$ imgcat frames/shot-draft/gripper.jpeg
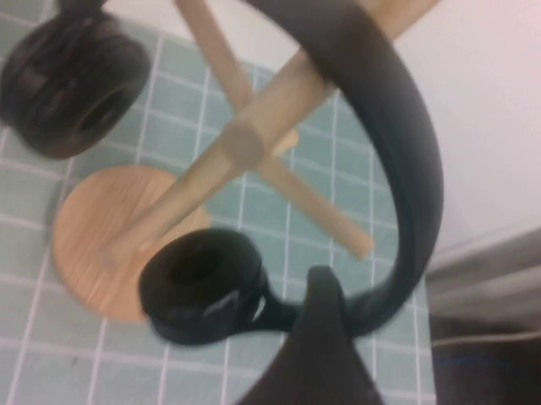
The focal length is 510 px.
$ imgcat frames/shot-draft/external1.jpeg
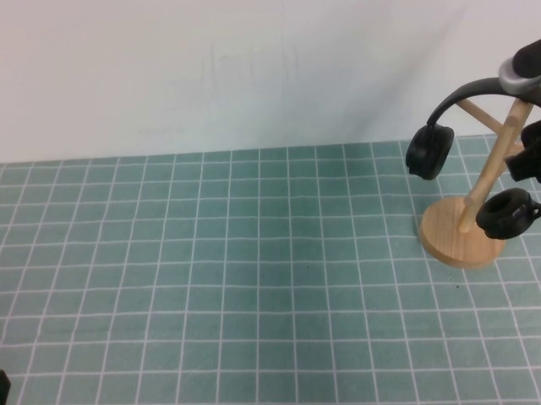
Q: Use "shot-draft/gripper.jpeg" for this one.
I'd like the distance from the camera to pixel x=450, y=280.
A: 101.1 cm
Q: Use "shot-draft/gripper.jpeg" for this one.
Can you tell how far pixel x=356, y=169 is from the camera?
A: 55.8 cm
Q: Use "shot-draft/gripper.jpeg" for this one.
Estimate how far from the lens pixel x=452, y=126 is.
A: 61.7 cm
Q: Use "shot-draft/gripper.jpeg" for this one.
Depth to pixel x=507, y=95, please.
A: 55.3 cm
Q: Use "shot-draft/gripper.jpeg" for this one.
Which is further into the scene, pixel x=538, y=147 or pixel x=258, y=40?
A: Pixel x=538, y=147
